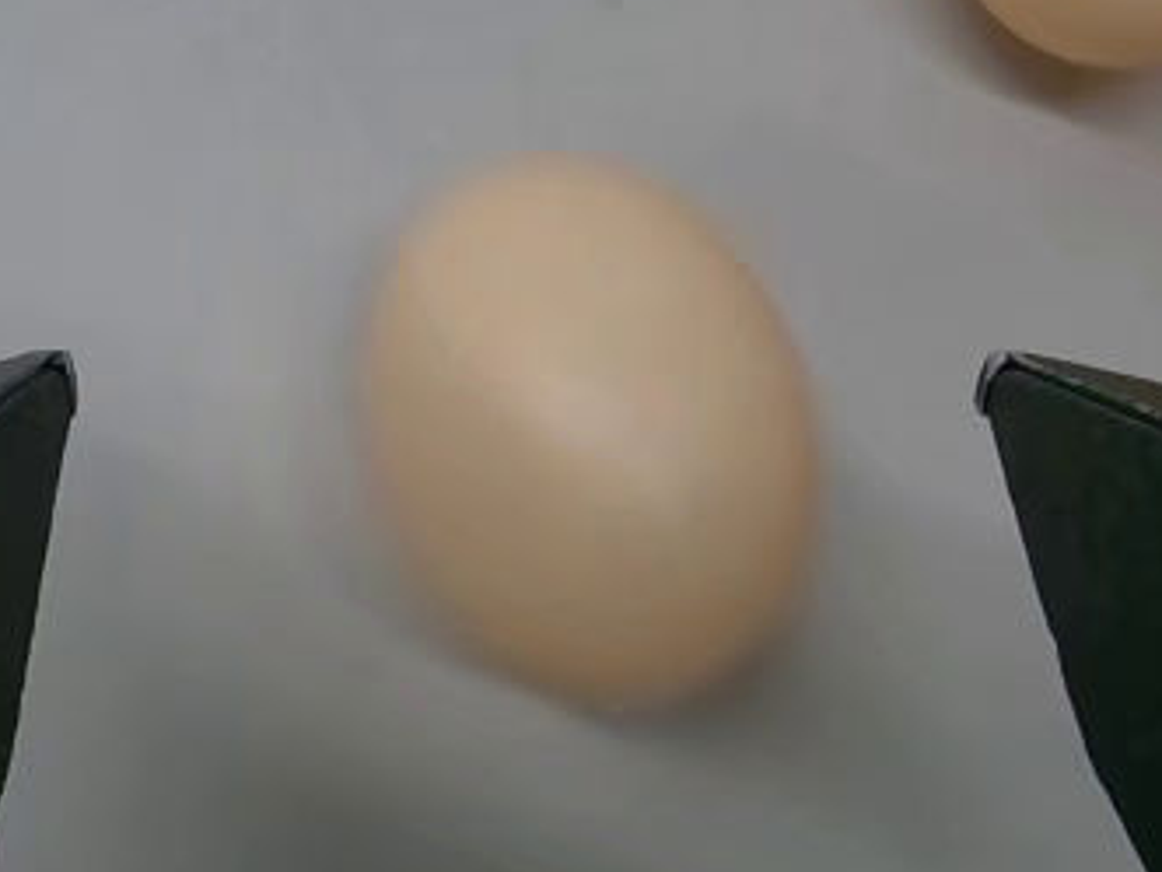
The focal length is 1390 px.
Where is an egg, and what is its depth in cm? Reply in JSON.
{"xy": [582, 379], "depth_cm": 10.9}
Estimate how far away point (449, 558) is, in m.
0.12
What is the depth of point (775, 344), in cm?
11.7
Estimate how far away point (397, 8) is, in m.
0.16
